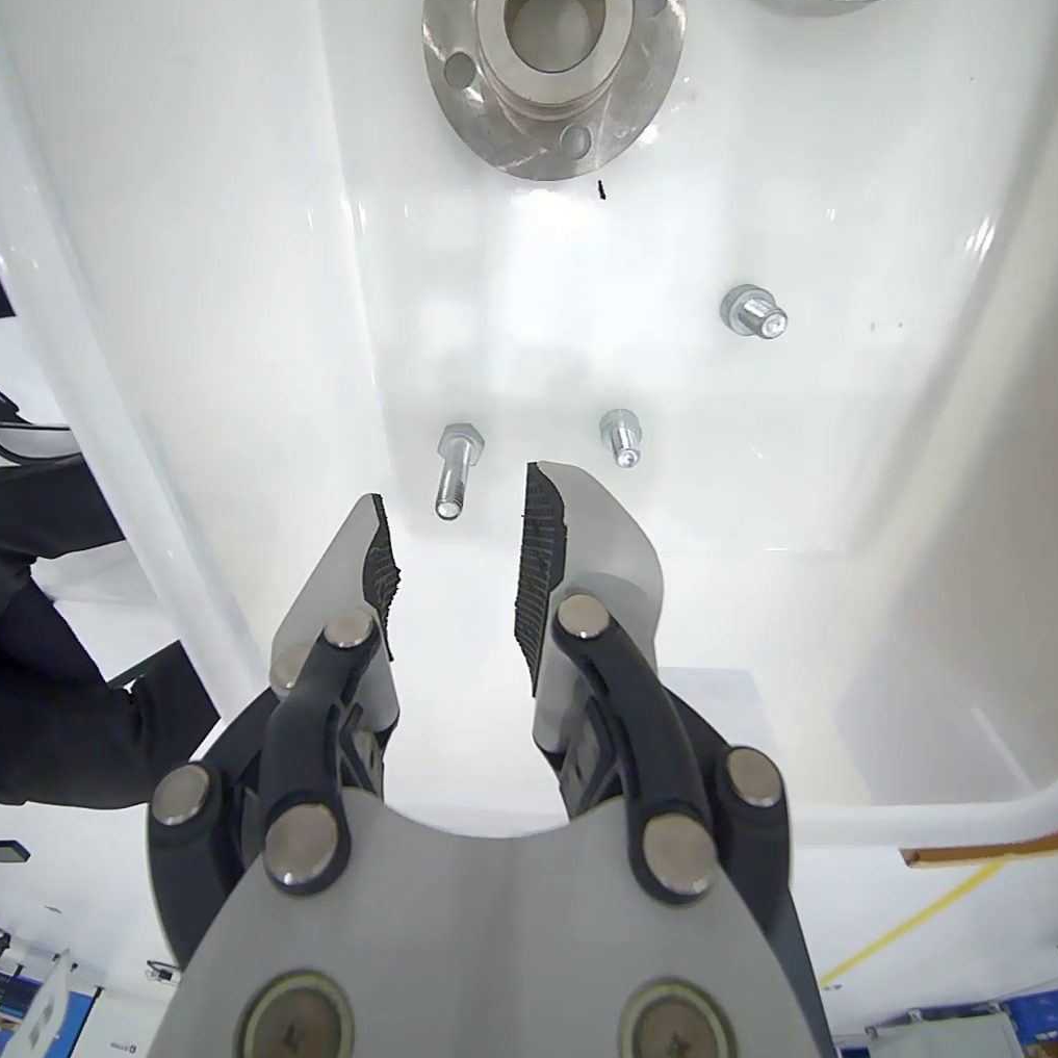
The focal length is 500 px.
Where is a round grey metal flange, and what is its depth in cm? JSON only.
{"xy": [546, 73], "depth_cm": 9.4}
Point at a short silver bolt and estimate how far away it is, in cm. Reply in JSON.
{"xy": [620, 428], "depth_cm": 15.5}
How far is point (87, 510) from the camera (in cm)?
66.7
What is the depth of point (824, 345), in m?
0.141
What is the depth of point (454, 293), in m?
0.142
